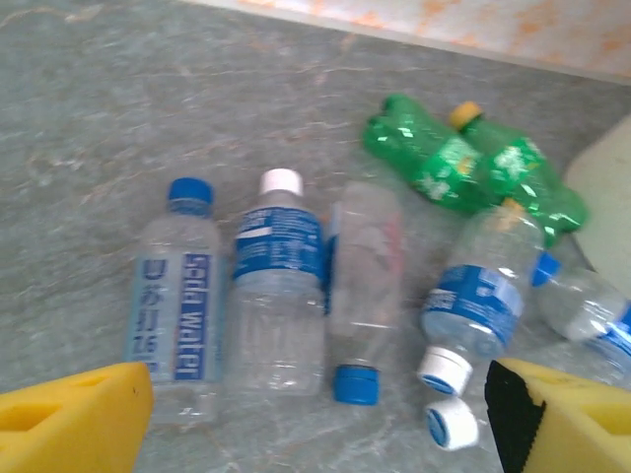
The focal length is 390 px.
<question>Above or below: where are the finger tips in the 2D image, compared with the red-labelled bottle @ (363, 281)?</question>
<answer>Below</answer>
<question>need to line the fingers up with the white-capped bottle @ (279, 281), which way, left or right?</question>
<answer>Left</answer>
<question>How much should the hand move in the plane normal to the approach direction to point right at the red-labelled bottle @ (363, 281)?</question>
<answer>Right by 3.3cm, then down by 7.3cm</answer>
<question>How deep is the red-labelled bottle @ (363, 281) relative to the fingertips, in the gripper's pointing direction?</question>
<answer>About 16.1cm</answer>
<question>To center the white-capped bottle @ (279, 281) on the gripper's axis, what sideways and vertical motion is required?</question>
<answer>Left by 2.3cm, then down by 6.0cm</answer>
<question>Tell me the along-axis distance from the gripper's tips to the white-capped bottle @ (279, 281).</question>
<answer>About 13.9cm</answer>
